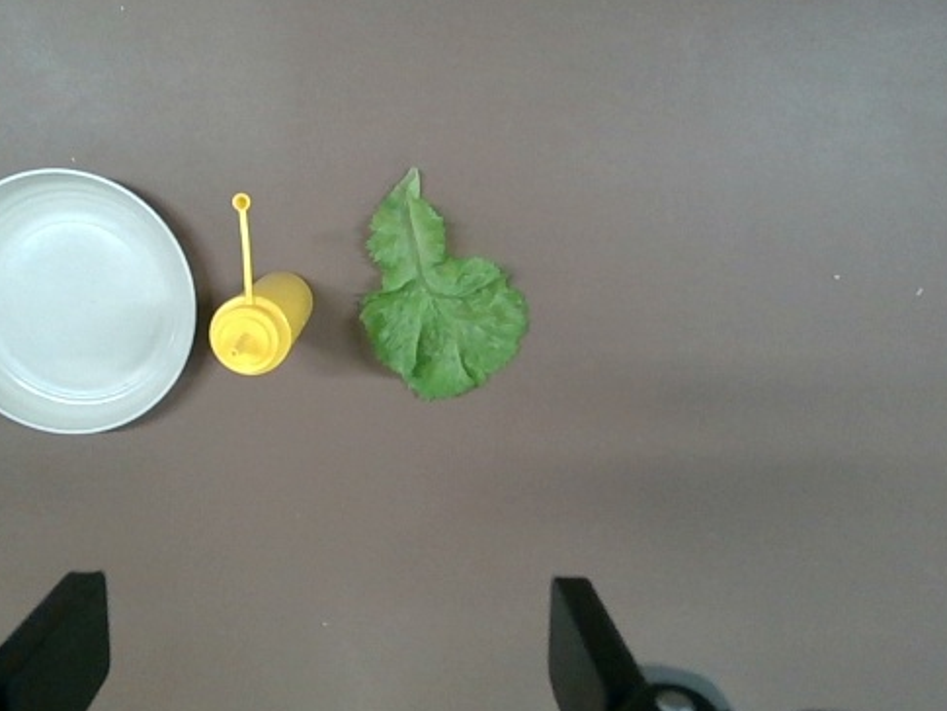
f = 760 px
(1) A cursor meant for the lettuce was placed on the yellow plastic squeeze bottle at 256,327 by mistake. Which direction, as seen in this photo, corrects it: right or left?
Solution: Right
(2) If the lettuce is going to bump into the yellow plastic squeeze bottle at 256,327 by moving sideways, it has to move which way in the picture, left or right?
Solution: Left
